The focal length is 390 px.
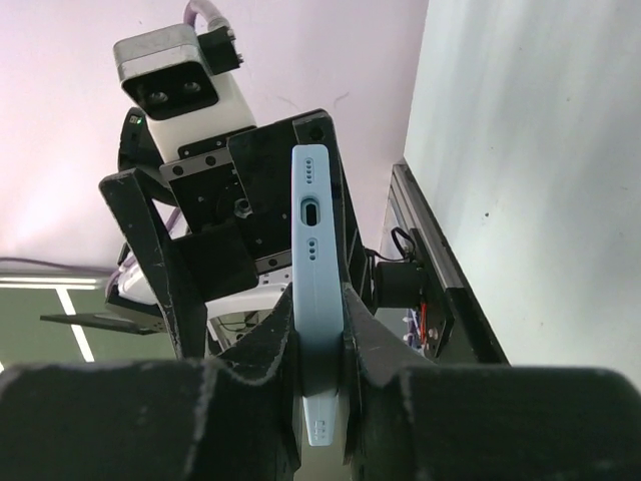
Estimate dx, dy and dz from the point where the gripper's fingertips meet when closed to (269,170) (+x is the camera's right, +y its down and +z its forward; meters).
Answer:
(-0.032, -0.060, 0.083)

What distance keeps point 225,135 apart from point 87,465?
0.754 feet

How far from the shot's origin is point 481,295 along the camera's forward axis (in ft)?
1.23

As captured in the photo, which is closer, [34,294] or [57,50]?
[57,50]

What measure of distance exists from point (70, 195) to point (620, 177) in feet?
2.95

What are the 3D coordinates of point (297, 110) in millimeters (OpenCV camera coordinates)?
(-49, -241, 712)

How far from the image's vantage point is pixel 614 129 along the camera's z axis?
216 millimetres

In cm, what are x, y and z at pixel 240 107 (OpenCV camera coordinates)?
(-5.0, -8.1, 23.3)

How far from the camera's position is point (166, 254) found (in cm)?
22.1

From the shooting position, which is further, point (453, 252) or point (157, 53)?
point (453, 252)

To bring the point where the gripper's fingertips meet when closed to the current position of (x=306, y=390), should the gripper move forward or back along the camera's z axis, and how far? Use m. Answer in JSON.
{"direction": "back", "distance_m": 0.036}

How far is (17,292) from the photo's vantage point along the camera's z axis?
3.388 ft

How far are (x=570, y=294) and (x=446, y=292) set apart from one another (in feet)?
0.67

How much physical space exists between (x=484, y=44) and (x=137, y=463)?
445mm

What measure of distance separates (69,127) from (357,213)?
1.880ft

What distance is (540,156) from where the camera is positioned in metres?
0.28

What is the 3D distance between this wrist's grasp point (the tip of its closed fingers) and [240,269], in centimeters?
11.8

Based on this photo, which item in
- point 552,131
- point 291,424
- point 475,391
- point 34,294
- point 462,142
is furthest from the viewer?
point 34,294

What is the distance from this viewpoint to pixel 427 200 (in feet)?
1.82

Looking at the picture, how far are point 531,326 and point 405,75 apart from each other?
52.5 centimetres

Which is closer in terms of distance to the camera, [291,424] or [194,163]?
[291,424]

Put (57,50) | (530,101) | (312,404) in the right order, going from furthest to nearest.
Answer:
(57,50), (530,101), (312,404)

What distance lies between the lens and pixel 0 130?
0.71 meters

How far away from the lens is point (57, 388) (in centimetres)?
3.3

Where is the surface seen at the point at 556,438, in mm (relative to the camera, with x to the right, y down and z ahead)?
(18, 15, 30)

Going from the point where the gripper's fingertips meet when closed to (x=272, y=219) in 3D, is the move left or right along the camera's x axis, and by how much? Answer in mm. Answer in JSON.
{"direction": "left", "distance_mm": 32}

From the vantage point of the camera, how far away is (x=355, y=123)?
72.7cm
